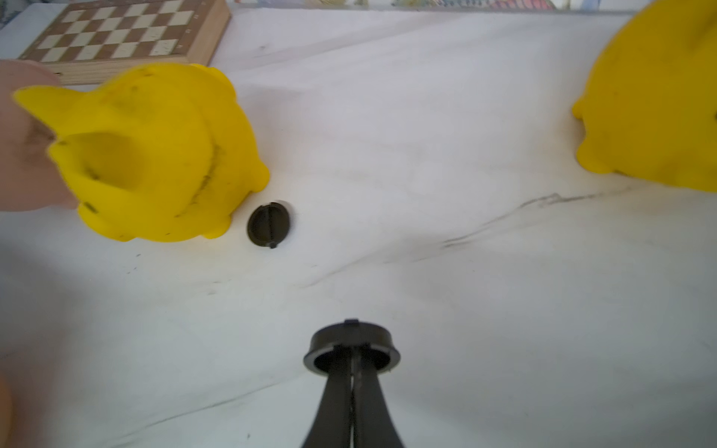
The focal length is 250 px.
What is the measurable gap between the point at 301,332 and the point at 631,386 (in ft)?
0.63

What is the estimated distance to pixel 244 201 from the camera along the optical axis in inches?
8.66

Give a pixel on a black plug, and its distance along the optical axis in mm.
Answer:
[351, 338], 83 mm

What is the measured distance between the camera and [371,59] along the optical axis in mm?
275

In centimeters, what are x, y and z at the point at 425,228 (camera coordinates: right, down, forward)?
(5.8, 0.9, 19.0)

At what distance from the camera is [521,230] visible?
0.18 meters

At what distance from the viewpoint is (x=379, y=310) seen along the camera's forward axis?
0.17 meters

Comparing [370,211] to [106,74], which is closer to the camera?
[370,211]

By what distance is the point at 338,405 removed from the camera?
0.07 meters

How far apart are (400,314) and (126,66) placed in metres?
0.38

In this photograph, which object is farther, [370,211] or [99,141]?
[370,211]

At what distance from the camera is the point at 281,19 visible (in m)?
0.33

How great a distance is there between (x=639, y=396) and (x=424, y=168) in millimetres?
177

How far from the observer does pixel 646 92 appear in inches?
5.61

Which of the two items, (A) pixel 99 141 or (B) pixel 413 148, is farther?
(B) pixel 413 148

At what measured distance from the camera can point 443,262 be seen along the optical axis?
179 millimetres

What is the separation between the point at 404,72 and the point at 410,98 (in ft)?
0.11

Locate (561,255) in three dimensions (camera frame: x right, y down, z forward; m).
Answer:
(0.145, 0.026, 0.171)
